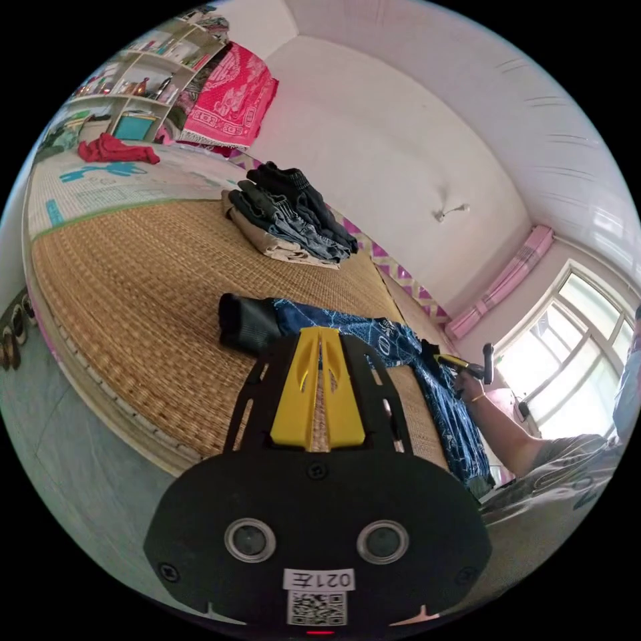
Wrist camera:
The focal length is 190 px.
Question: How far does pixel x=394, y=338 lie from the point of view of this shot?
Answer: 31.6 inches

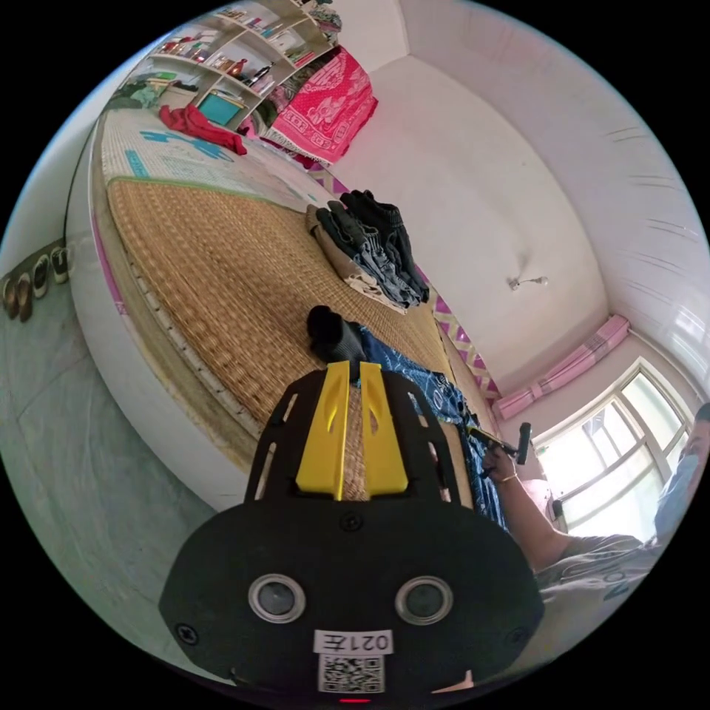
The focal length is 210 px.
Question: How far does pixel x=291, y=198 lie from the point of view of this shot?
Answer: 33.3 inches

